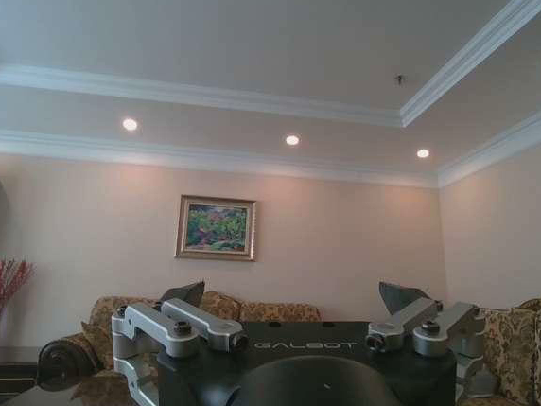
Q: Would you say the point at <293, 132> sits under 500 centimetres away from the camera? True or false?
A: True
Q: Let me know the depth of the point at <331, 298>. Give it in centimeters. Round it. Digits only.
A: 393
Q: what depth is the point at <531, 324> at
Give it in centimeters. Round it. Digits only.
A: 218
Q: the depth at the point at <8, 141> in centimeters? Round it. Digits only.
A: 373
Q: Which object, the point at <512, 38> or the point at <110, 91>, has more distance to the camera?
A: point at <110, 91>
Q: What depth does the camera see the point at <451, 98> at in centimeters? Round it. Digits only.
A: 290
